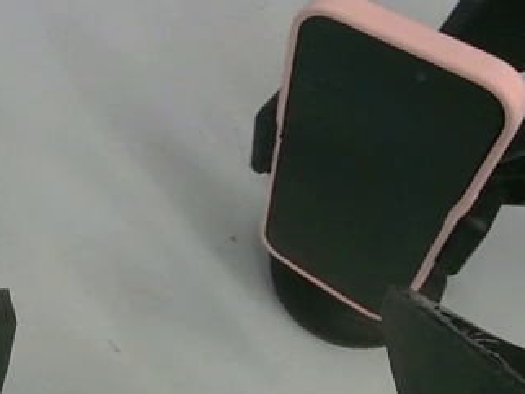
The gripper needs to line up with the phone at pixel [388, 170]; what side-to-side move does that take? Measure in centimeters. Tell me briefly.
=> Just about 7 centimeters to the right.
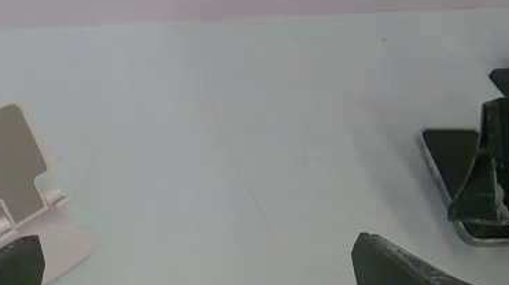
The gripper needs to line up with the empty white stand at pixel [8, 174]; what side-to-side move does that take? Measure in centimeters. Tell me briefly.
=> Just about 15 centimeters to the left.
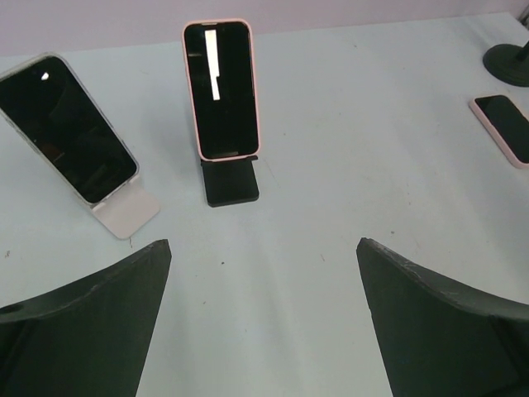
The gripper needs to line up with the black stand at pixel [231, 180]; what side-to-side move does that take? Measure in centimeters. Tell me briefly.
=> Just about 5 centimeters to the left.
